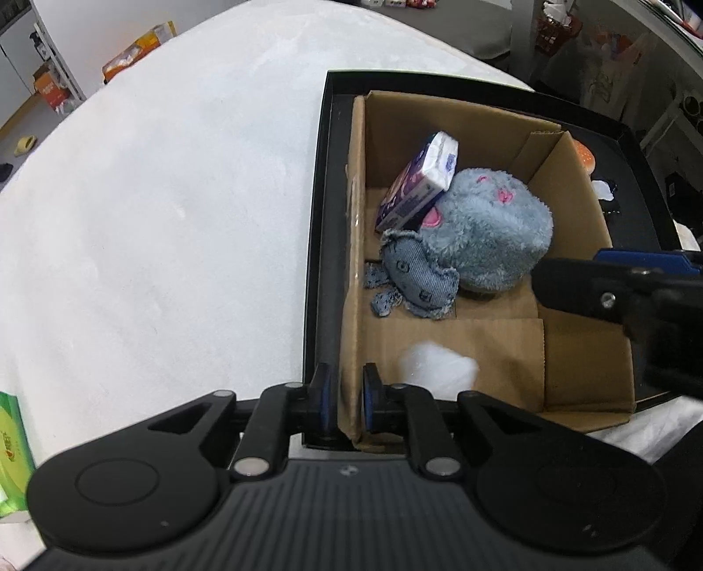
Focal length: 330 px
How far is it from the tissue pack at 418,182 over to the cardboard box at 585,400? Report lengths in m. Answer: 0.168 m.
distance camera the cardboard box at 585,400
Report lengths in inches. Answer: 6.0 in.
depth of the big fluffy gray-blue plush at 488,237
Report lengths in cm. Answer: 17.7 cm.
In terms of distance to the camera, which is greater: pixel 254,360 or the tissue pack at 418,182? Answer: Pixel 254,360.
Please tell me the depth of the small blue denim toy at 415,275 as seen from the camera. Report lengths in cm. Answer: 19.7 cm.
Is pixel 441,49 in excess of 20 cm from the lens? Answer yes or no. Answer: Yes.
